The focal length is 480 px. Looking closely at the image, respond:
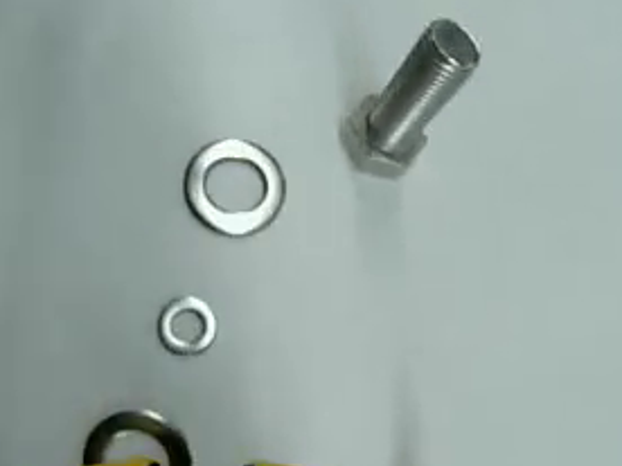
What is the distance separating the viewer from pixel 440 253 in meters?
0.183

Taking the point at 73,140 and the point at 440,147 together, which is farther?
the point at 440,147

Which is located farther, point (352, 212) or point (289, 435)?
point (352, 212)

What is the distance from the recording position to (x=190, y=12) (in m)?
0.187

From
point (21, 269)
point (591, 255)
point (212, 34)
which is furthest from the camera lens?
point (591, 255)

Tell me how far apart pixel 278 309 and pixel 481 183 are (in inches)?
4.13

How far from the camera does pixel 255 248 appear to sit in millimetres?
163

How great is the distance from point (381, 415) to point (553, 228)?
0.390 feet

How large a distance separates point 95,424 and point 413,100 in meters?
0.145

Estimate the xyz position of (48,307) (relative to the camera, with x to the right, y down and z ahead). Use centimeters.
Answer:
(-8.5, 2.5, 13.9)

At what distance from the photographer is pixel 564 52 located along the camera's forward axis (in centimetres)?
25.1

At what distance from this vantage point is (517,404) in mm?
175

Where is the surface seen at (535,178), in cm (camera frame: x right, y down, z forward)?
(10.8, -2.6, 20.9)

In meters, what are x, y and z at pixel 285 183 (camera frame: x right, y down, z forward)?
(-0.009, -0.018, 0.173)

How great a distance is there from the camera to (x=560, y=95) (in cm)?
23.5

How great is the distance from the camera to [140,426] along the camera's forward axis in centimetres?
13.5

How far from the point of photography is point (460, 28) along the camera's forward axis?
0.432ft

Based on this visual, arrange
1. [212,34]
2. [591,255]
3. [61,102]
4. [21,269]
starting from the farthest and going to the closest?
[591,255], [212,34], [61,102], [21,269]

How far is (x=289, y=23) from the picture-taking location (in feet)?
0.649

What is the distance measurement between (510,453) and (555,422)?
0.028 meters

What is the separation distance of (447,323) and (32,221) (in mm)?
156

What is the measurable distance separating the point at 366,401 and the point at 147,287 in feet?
0.277
